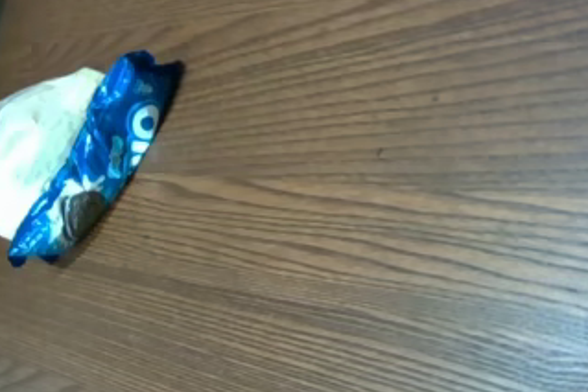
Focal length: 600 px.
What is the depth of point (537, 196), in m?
0.29
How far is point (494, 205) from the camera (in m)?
0.30
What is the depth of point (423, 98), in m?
0.34
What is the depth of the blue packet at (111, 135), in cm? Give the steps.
Actual size ≈ 16.6 cm
Edge pixels: (42, 259), (154, 62)
Size in the image = sqrt((154 - 42)^2 + (259 - 62)^2) = 227 px
Distance = focal length * actual size / size in the image = 600 * 16.6 / 227 = 43.9 cm
